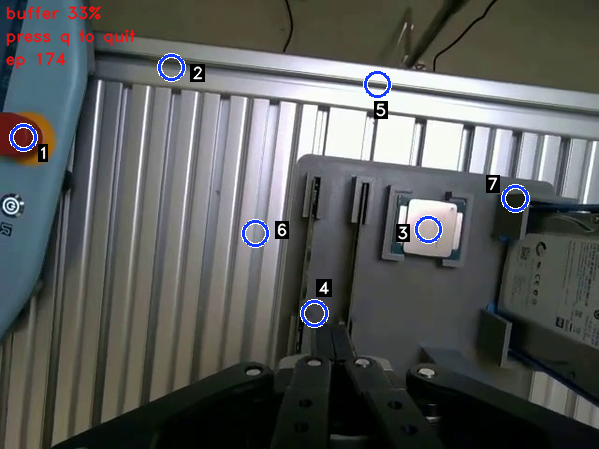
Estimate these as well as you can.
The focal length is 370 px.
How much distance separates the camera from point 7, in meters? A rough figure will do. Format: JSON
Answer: {"estimate_m": 0.27}
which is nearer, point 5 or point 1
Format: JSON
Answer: {"estimate": "point 1"}
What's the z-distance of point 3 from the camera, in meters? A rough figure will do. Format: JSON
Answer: {"estimate_m": 0.28}
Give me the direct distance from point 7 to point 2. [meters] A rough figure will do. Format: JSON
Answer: {"estimate_m": 0.28}
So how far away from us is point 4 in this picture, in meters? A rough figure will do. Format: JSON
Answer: {"estimate_m": 0.30}
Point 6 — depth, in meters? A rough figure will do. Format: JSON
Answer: {"estimate_m": 0.30}
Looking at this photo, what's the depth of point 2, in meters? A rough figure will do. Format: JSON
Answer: {"estimate_m": 0.30}
